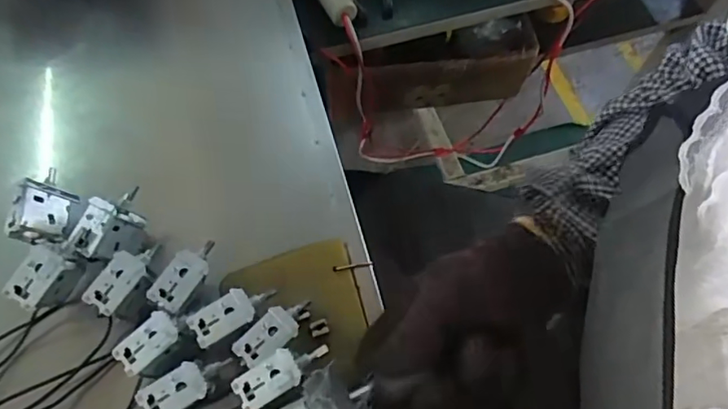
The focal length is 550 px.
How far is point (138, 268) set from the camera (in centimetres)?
35.7

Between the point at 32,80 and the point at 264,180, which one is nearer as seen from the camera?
the point at 32,80

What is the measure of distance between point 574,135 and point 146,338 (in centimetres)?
122.1

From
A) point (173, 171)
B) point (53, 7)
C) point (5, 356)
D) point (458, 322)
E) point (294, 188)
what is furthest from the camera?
point (294, 188)

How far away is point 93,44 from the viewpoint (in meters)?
0.587

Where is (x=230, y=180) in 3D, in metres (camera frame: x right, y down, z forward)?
(-0.169, -0.031, 0.690)

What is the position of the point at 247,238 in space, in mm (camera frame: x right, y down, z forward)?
(-154, 46, 729)

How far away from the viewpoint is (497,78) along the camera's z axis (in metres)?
0.727

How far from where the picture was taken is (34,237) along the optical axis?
372 mm

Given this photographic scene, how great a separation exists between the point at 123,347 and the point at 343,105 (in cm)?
52.2

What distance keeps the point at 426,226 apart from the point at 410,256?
0.122 ft

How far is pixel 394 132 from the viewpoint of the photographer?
131.8cm

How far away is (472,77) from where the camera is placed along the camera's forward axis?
71.3 centimetres

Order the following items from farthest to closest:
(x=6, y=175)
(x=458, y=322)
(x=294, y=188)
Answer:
(x=294, y=188)
(x=6, y=175)
(x=458, y=322)

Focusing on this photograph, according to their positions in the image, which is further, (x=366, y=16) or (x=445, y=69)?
(x=445, y=69)

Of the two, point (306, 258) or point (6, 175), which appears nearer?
point (306, 258)

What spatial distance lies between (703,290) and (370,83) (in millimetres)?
527

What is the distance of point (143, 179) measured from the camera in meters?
0.643

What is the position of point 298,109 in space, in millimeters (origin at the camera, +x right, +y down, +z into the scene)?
(-78, -113, 649)

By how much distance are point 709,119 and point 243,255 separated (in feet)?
1.987

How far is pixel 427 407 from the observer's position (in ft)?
1.046

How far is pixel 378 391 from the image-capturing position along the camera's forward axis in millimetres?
329

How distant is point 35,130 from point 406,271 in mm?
382
